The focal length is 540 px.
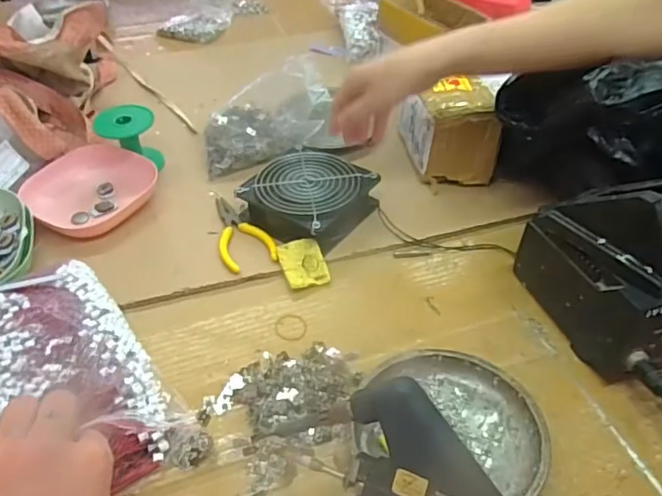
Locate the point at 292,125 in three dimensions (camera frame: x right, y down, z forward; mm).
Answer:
(-50, -158, 696)

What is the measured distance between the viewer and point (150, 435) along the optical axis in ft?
1.358

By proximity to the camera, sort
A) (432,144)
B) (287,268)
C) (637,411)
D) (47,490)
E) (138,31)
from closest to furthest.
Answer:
(47,490) → (637,411) → (287,268) → (432,144) → (138,31)

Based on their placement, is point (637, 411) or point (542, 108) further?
point (542, 108)

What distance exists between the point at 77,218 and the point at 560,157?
536mm

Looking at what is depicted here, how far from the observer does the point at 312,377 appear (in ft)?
1.518

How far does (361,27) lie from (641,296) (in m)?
0.602

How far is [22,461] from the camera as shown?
0.303 m

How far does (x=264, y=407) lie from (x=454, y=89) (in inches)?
16.00

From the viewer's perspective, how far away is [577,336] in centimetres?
48.3

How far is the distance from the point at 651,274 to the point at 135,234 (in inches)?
19.23

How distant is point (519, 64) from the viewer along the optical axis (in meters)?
0.507

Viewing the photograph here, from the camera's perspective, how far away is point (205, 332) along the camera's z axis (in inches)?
19.87

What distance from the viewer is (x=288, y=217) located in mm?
556

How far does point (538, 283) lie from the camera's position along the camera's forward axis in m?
0.520

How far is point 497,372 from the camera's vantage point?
45.1 cm

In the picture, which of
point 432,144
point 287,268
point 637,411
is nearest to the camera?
point 637,411

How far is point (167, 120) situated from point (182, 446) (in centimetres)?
48.3

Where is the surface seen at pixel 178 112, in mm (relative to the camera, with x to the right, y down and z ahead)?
(-219, -194, 769)

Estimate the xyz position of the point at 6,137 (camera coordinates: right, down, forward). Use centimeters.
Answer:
(-37.5, -12.8, 61.7)

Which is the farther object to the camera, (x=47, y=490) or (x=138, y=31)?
(x=138, y=31)

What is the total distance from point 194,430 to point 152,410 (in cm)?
3.6

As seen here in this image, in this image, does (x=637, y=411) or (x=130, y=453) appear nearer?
(x=130, y=453)
